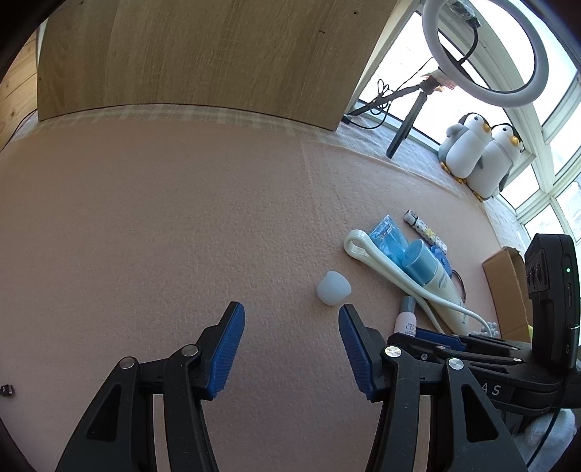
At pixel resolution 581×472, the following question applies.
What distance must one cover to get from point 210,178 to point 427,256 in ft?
0.73

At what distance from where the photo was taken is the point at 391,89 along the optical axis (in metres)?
0.35

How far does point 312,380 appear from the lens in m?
0.13

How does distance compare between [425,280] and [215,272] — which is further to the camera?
[425,280]

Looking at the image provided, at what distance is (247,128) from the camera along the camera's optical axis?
264mm

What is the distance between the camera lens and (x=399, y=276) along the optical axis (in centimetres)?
18.5

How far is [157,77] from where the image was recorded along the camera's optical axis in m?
0.21

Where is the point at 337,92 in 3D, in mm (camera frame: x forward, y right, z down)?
(288, 71, -220)

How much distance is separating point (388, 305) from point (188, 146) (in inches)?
10.27

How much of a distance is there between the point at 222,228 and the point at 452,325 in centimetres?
25.6

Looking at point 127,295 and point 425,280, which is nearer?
point 127,295

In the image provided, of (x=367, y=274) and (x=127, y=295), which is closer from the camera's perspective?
(x=127, y=295)

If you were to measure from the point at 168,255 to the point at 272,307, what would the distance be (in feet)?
0.28

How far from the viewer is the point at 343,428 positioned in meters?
0.12

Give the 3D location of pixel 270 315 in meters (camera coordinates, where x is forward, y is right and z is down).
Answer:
(0.151, -0.014, 0.056)

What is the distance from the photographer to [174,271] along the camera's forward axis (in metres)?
0.14

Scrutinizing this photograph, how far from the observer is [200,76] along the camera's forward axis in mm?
231

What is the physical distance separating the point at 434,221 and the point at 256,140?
0.29 m

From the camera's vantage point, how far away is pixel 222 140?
235mm

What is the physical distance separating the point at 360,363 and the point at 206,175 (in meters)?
0.20

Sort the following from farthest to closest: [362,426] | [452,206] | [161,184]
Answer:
[452,206] > [161,184] > [362,426]

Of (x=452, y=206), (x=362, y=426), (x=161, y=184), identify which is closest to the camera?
(x=362, y=426)

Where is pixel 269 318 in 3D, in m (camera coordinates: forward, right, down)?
(0.149, -0.015, 0.057)
